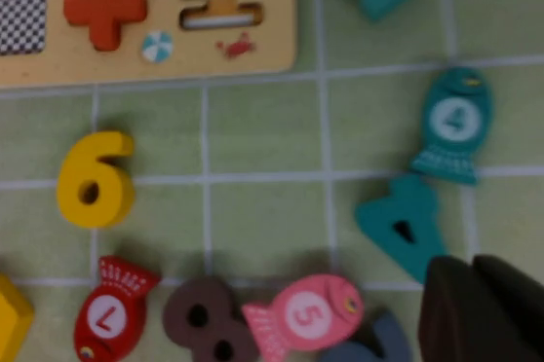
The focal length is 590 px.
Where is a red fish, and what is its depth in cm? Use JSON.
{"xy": [111, 317], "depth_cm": 22.9}
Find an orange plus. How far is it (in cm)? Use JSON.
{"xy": [109, 6], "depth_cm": 25.0}
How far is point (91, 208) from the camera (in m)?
0.235
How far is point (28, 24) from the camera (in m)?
0.272
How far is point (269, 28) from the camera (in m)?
0.249
